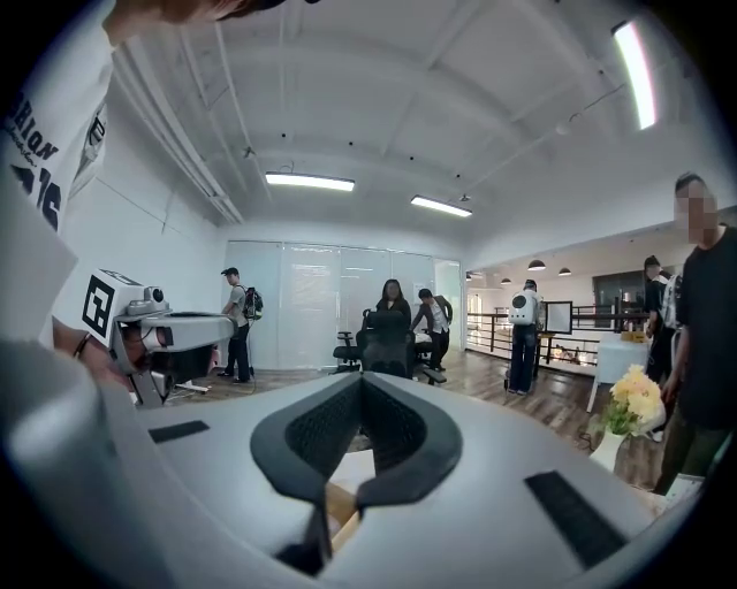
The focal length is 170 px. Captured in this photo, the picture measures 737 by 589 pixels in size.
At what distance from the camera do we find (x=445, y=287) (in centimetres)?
416.1

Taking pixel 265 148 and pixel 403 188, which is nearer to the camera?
pixel 265 148

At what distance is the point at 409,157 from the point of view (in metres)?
2.60

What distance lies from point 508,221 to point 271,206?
511.4 centimetres

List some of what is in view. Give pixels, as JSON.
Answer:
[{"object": "holder", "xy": [337, 509]}]

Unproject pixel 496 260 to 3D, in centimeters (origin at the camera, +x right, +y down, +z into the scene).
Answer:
(310.1, -68.7, 349.5)

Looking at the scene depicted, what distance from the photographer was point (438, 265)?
4123 mm

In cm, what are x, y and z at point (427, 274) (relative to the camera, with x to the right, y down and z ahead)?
(147.0, -36.1, 393.4)

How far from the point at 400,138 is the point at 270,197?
243.3cm

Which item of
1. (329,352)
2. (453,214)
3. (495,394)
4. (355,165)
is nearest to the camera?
(495,394)

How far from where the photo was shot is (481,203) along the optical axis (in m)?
3.45

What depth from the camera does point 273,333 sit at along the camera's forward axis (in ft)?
9.69

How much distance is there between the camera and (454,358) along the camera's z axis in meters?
3.61

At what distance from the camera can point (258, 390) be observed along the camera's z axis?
2.06m

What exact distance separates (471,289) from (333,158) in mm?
5193

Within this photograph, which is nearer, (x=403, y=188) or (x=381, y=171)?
(x=381, y=171)

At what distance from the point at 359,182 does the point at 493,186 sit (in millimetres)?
2925

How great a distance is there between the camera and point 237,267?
283.6 cm
